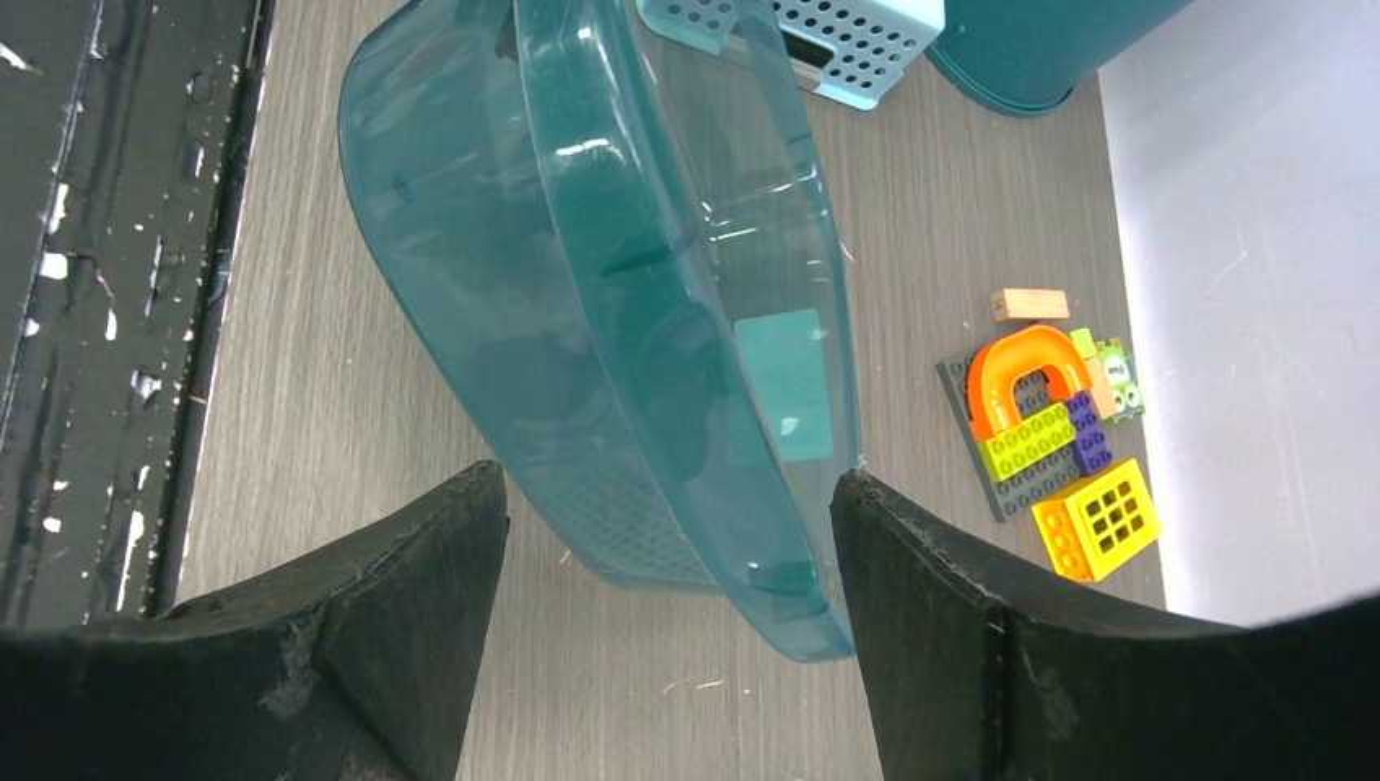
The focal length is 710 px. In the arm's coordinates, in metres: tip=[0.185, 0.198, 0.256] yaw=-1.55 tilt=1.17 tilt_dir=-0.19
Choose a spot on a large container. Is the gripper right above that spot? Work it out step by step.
Large container: at (586, 183)
Spot straight below the gripper: (667, 484)
Gap right in the image ≈ -0.031 m
Gap up in the image ≈ 0.046 m
Image right, in the arm's axes = (cos(yaw), sin(yaw)) = (cos(-1.55), sin(-1.55)) = (0.021, -1.000)
Image up, in the arm's axes = (-sin(yaw), cos(yaw)) = (1.000, 0.021)
Move = gap right × image right + gap up × image up = -0.031 × (0.021, -1.000) + 0.046 × (1.000, 0.021) = (0.045, 0.032) m
Goal = tip + move = (0.185, 0.198) + (0.045, 0.032) = (0.230, 0.230) m
Distance to move = √(0.045² + 0.032²) = 0.055 m
Lined up (within 0.02 m)? 0.055 ≥ 0.02, so no
